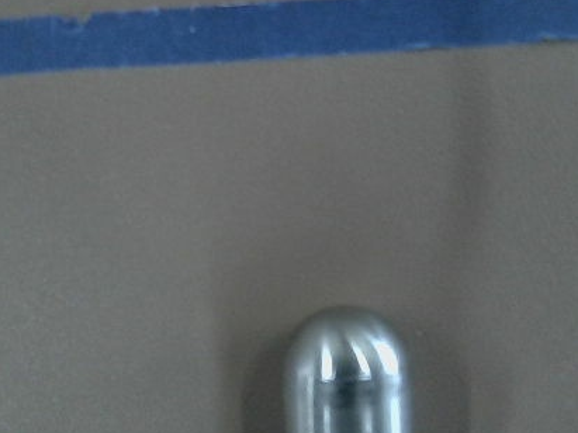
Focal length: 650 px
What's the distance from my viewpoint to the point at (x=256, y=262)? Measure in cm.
13.2 cm
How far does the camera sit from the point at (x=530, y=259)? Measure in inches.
5.2 in
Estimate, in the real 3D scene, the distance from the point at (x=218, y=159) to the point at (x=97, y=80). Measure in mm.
27 mm
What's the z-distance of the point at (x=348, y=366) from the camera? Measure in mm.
120 mm
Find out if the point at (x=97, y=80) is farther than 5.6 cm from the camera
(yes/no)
Yes
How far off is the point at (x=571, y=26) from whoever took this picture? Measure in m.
0.121 m
